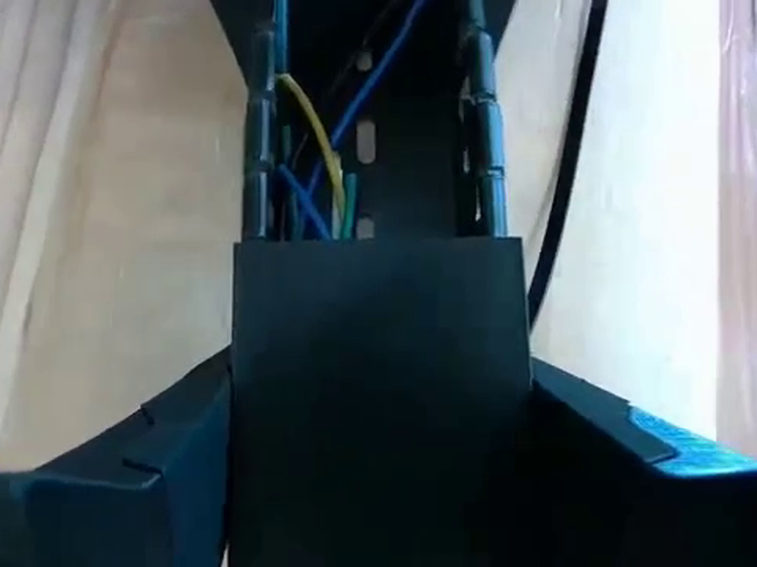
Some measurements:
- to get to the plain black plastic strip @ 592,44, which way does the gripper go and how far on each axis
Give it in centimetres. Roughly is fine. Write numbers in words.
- six centimetres right, seven centimetres up, six centimetres forward
